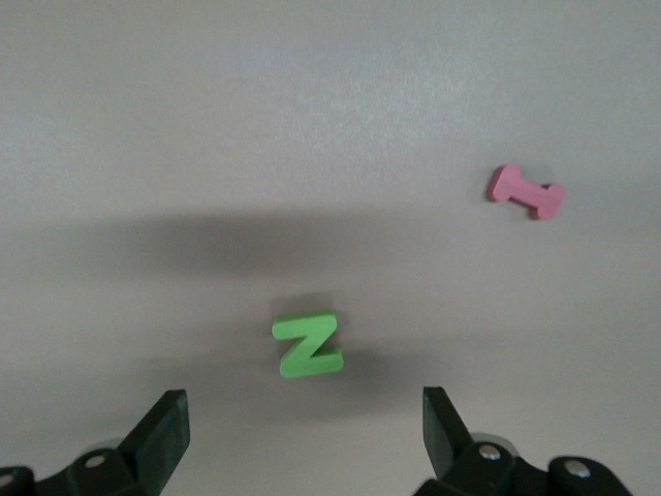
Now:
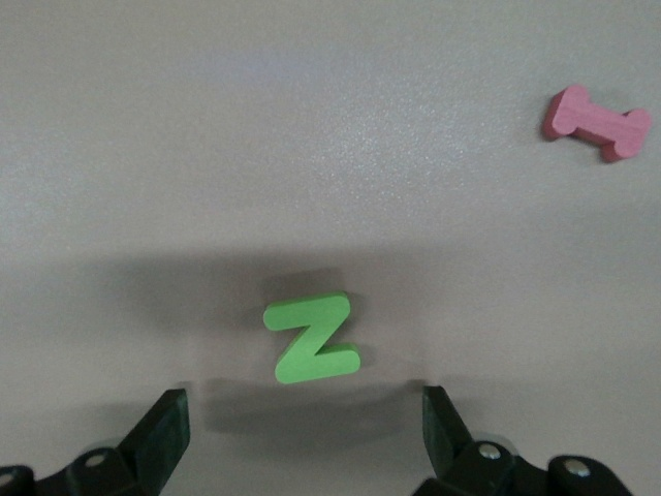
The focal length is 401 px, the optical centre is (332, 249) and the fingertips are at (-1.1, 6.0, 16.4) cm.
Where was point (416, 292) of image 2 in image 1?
[387, 312]
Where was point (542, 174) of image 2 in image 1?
[486, 225]
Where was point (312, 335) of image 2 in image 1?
[308, 342]
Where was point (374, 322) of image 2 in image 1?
[355, 335]
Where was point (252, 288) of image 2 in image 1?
[262, 304]
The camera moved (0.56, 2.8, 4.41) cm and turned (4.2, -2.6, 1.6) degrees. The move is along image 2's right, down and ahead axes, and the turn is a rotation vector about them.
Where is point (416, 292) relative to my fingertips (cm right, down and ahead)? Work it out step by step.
Match in image 1: (387, 312)
Lens distortion: small
Without the rotation = (387, 312) rotated by (-4.2, 2.6, -1.6) degrees = (409, 341)
Disparity in y = 341 - 292 = 49 px
Pixels from centre = 341 - 249 = 92 px
Depth = (focal length × move down - pixels from centre × move ahead) / disparity = (401 × 2.8 - 92 × 4.41) / 49 = (1122.8 - 405.72) / 49 = 717.08 / 49 = 14.6 cm
Right of the camera = (x - centre x) × depth / focal length = (416 - 332) × 14.6 / 401 = 3.1 cm
Down from the camera = (y - centre y) × depth / focal length = (292 - 249) × 14.6 / 401 = 1.6 cm
From the fingertips = (right, down, depth) - fingertips = (3.1, 1.6, 14.6) - (-1.1, 6.0, 16.4) = (4.2, -4.4, -1.8) cm
If I closed now, would that point be between the fingertips? no
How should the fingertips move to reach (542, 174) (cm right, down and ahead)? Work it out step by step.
Match in image 1: (486, 225)
Lens distortion: small
Without the rotation = (486, 225) rotated by (-4.2, 2.6, -1.6) degrees = (507, 250)
Disparity in y = 250 - 174 = 76 px
Pixels from centre = 250 - 249 = 1 px
Depth = (focal length × move down - pixels from centre × move ahead) / disparity = (401 × 2.8 - 1 × 4.41) / 76 = (1122.8 - 4.41) / 76 = 1118.39 / 76 = 14.7 cm
Right of the camera = (x - centre x) × depth / focal length = (542 - 332) × 14.7 / 401 = 7.7 cm
Down from the camera = (y - centre y) × depth / focal length = (174 - 249) × 14.7 / 401 = -2.7 cm
From the fingertips = (right, down, depth) - fingertips = (7.7, -2.7, 14.7) - (-1.1, 6.0, 16.4) = (8.8, -8.7, -1.7) cm
If I closed now, would that point be between the fingertips? no
